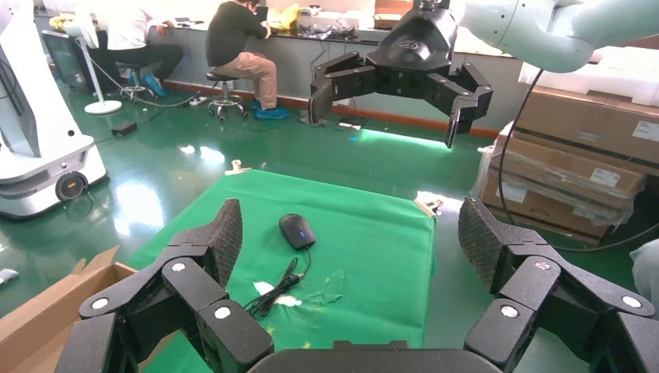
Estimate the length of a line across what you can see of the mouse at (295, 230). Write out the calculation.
True size ≈ 5.6 cm
Opposite edges: (285, 237), (308, 224)
Size in pixels = √((308 − 285)² + (237 − 224)²) = 26 px
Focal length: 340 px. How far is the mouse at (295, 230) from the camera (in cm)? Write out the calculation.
Distance from the camera = focal length × true size ÷ size in pixels = 340 × 5.6 ÷ 26 = 73.2 cm
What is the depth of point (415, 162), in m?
2.58
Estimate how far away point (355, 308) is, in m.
0.58
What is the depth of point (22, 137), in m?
1.86
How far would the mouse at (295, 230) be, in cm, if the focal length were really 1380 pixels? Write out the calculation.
Distance from the camera = focal length × true size ÷ size in pixels = 1380 × 5.6 ÷ 26 = 297.2 cm
